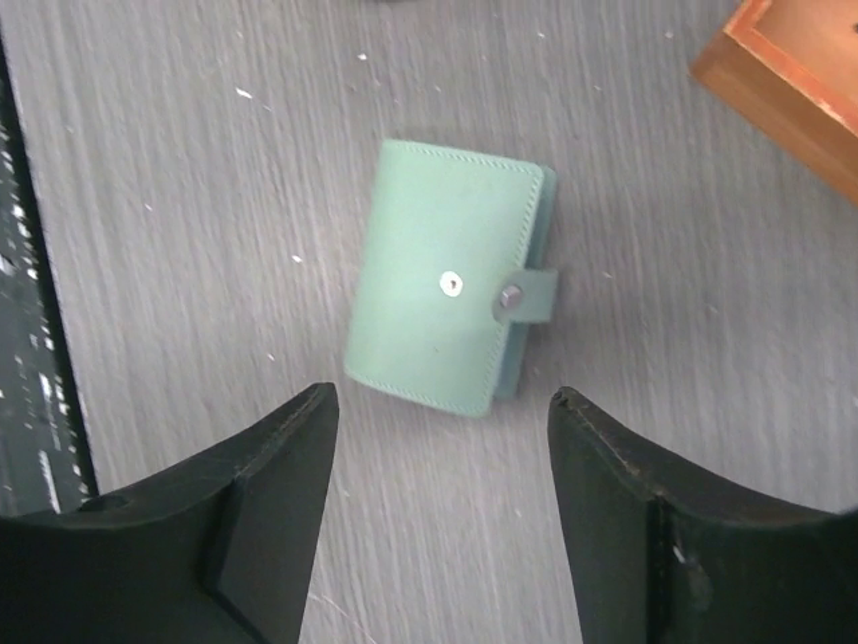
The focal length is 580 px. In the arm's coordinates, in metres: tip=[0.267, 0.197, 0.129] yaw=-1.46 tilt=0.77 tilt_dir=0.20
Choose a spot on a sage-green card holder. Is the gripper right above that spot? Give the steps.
Sage-green card holder: at (455, 291)
Where the gripper would land: (460, 351)
Error right in the image ~ -0.002 m
Error up in the image ~ 0.024 m
Image right, in the arm's axes = (cos(yaw), sin(yaw)) = (cos(-1.46), sin(-1.46)) = (0.111, -0.994)
Image up, in the arm's axes = (-sin(yaw), cos(yaw)) = (0.994, 0.111)
Move = error right * image right + error up * image up = -0.002 * (0.111, -0.994) + 0.024 * (0.994, 0.111) = (0.024, 0.005) m
Target = tip + move = (0.267, 0.197) + (0.024, 0.005) = (0.291, 0.202) m
Distance to move = sqrt(0.024**2 + 0.005**2) = 0.025 m
Lined up (within 0.02 m)? 0.025 >= 0.02, so no
